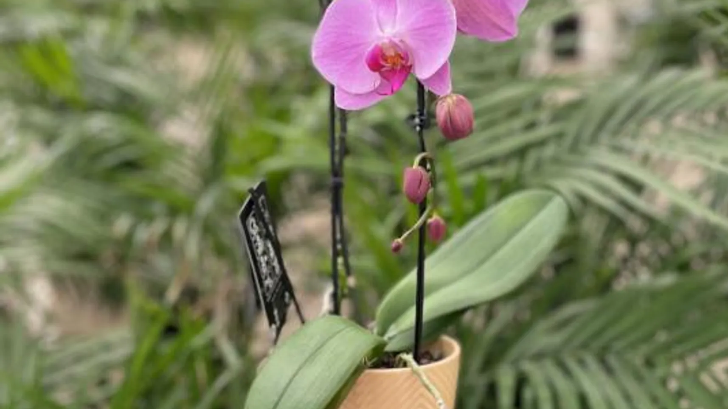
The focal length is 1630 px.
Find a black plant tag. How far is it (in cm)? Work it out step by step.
Pixel: (267, 259)
Edge pixels: (251, 189), (279, 337)
Span in the image = √((279 − 251)² + (337 − 189)²) = 151 px
Physical span ≈ 8.3 cm
Depth = focal length × physical span / span in the image = 1630 × 8.3 / 151 = 89.6 cm
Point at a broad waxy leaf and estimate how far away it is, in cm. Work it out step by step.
Pixel: (478, 261)
Edge pixels: (378, 332), (564, 201)
Span in the image = √((564 − 378)² + (332 − 201)²) = 228 px
Physical span ≈ 13.2 cm
Depth = focal length × physical span / span in the image = 1630 × 13.2 / 228 = 94.4 cm
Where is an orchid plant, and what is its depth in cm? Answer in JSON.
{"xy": [402, 20], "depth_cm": 83.2}
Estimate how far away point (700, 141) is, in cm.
127.0
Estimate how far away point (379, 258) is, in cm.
118.7
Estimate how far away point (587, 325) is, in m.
1.209
